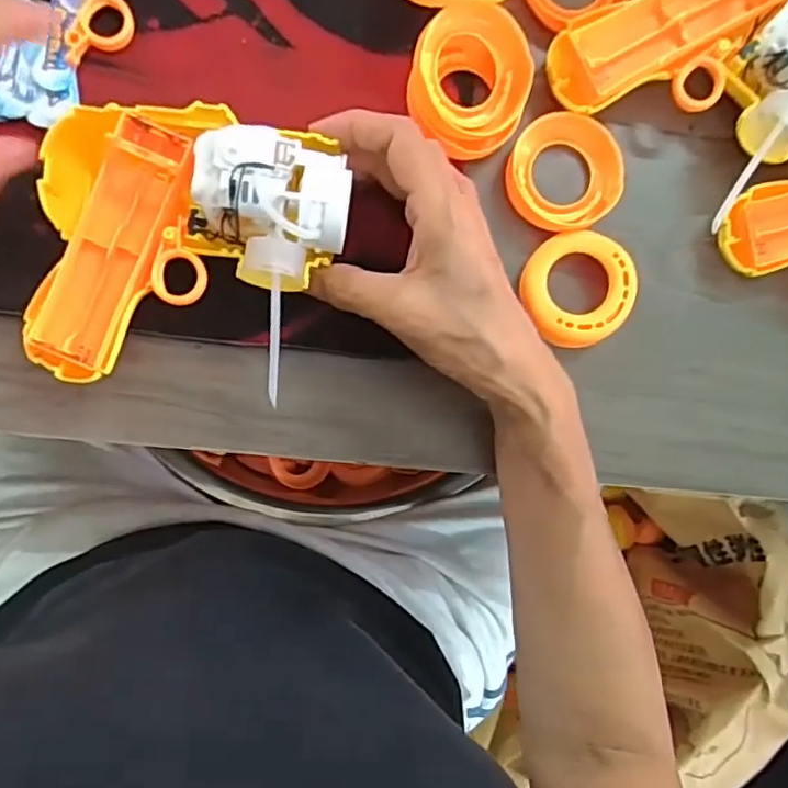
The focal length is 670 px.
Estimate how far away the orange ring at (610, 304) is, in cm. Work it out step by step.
Edge pixels: (518, 289), (638, 289)
Physical size ≈ 6.2 cm
Size in pixels = 638 − 518 = 120 px
Distance from the camera = focal length × physical size / size in pixels = 670 × 6.2 / 120 = 34.6 cm
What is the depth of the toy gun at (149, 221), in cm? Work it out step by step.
Edge pixels: (38, 198), (350, 198)
Physical size ≈ 13.9 cm
Size in pixels = 350 − 38 = 312 px
Distance from the camera = focal length × physical size / size in pixels = 670 × 13.9 / 312 = 29.8 cm
